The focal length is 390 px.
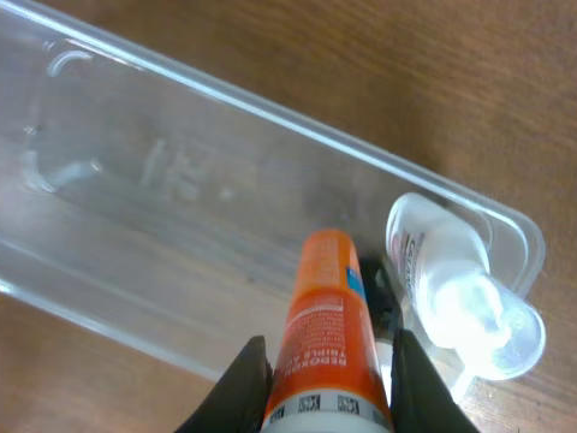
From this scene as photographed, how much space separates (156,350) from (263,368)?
10.43 inches

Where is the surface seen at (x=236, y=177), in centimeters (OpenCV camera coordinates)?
(-3.6, -2.7, 27.5)

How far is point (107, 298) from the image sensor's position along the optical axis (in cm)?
30.6

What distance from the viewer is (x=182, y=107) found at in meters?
0.268

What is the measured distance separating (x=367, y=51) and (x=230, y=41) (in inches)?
3.52

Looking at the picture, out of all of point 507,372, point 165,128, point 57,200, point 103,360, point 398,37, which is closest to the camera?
point 507,372

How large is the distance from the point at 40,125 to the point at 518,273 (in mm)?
354

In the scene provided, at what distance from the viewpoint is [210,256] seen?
0.949ft

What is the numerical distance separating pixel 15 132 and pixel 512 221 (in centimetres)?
35.6

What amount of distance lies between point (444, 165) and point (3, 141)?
12.26 inches

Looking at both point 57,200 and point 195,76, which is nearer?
point 195,76

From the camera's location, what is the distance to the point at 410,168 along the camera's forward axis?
0.260 metres

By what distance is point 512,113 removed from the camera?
0.806 feet

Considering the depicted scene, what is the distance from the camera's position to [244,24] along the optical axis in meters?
0.253

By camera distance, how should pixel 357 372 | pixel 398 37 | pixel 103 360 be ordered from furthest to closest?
pixel 103 360 → pixel 398 37 → pixel 357 372

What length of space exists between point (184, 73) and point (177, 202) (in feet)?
0.289

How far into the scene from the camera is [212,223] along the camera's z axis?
284mm

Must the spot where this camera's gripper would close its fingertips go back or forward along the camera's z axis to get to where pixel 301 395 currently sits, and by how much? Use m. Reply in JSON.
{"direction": "back", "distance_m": 0.024}

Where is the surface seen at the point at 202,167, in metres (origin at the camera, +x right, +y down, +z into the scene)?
(-0.060, -0.034, 0.276)

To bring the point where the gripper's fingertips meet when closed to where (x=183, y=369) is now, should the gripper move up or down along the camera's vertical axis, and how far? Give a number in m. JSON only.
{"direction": "down", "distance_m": 0.087}

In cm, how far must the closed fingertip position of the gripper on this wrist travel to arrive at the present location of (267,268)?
19.3

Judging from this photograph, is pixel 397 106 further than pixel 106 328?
No

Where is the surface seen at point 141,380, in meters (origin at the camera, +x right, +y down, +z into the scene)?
(-0.118, 0.132, 0.318)

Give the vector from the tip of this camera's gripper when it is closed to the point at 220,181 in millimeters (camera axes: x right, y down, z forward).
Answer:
(-52, -59, 181)

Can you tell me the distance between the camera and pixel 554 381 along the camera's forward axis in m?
0.281

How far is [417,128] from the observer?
0.254 m

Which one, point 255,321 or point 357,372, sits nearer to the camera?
point 357,372
